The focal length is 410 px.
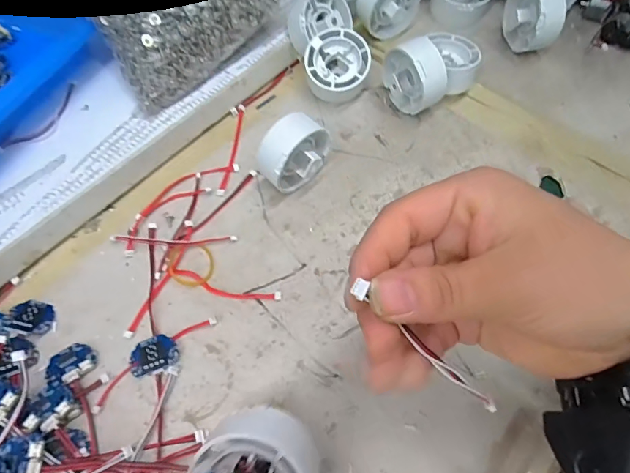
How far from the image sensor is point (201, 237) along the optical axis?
0.979 ft

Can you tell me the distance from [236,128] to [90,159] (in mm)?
113

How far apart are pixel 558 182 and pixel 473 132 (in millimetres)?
75

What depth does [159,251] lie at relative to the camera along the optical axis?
293 mm

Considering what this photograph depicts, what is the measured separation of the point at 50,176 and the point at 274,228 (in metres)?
0.16

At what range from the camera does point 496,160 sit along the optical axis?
325 mm

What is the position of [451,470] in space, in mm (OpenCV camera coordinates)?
(74, 126, 224)

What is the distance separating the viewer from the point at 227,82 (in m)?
0.34

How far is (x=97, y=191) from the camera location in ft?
0.97

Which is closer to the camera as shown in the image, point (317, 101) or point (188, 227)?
point (188, 227)

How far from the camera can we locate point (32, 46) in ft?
1.18

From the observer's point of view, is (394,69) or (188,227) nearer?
(188,227)

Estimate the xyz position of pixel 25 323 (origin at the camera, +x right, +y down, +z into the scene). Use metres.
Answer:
(-0.183, 0.055, 0.264)

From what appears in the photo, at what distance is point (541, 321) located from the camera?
0.428 ft

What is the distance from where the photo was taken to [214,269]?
28.9 centimetres

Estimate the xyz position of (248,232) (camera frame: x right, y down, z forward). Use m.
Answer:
(-0.048, -0.003, 0.301)

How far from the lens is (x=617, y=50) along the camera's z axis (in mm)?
385

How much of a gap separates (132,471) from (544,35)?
443 millimetres

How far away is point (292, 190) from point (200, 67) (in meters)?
0.12

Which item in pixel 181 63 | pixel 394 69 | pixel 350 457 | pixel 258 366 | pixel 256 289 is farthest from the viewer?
pixel 394 69

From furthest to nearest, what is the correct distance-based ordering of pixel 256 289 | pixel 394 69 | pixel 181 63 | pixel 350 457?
pixel 394 69, pixel 181 63, pixel 256 289, pixel 350 457

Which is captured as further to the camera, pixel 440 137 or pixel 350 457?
pixel 440 137

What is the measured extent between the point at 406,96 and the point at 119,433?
1.047 ft
